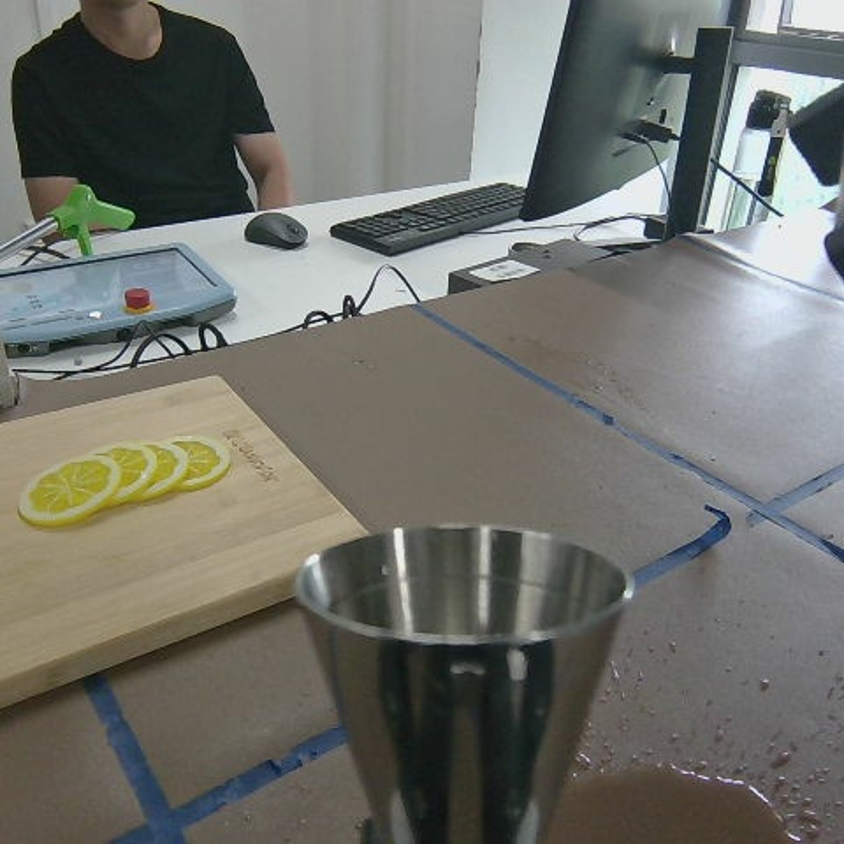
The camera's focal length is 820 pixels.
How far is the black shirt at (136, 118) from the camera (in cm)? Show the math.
Real size ≈ 47.0 cm
Opposite edges: (14, 131), (262, 105)
Size in pixels = √((262 - 14)² + (131 - 105)²) = 249 px
Depth = focal length × real size / size in pixels = 820 × 47.0 / 249 = 154.8 cm
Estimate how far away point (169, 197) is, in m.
1.61
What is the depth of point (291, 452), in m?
0.53
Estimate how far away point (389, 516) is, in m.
0.50
